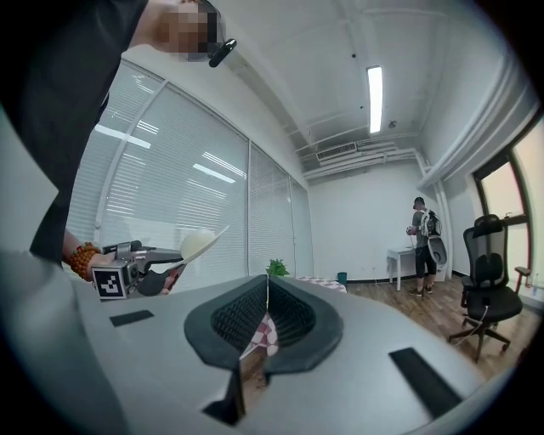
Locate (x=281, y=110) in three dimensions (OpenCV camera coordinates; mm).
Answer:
(213, -2088, 2179)

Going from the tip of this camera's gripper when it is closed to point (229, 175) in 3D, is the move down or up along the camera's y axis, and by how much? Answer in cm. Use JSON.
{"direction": "up", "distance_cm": 42.4}

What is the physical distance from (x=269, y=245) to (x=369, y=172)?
319.5cm

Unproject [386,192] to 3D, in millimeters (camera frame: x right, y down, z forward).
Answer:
(2777, -531, 2476)

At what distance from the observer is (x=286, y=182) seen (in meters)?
2.277

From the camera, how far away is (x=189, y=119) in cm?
84.7

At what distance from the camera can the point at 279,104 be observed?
2.045 m

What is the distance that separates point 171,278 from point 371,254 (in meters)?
3.455

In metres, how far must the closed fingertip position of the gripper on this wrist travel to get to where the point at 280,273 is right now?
1.074

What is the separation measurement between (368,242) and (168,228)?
3479mm

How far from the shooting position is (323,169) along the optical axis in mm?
2920

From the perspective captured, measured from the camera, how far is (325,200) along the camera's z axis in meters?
3.234

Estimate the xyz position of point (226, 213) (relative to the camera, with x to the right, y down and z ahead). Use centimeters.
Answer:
(-38.4, -0.6, 107.4)

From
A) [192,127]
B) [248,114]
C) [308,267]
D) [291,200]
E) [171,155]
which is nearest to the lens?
[171,155]

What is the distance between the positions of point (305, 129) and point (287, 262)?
2719 millimetres

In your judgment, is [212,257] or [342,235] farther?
[342,235]

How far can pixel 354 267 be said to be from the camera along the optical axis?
2591 mm

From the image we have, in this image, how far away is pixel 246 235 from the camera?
4.017 ft

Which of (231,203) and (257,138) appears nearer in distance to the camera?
(231,203)

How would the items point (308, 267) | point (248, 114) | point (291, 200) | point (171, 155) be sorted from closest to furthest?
1. point (171, 155)
2. point (248, 114)
3. point (291, 200)
4. point (308, 267)

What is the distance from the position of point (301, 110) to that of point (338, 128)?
987 mm

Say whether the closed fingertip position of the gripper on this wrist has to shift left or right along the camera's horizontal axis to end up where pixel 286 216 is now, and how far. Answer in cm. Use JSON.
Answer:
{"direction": "right", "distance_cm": 24.1}

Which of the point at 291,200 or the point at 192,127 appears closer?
the point at 192,127

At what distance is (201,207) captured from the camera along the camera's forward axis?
0.892 metres

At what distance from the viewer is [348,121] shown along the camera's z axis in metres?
2.122

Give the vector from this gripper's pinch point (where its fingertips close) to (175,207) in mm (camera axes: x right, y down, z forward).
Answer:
(-619, -97, 624)

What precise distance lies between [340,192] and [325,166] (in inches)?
30.82
